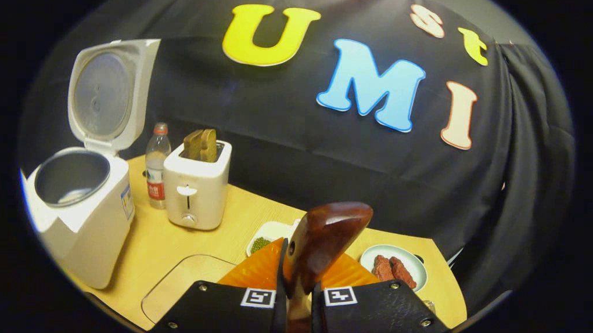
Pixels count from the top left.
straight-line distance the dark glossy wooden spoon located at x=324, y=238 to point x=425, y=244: 64.5 centimeters.
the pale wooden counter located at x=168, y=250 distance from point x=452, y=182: 89.3 centimeters.
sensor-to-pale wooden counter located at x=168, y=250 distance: 24.8 centimeters.
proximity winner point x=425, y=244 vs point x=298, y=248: Point x=298, y=248.
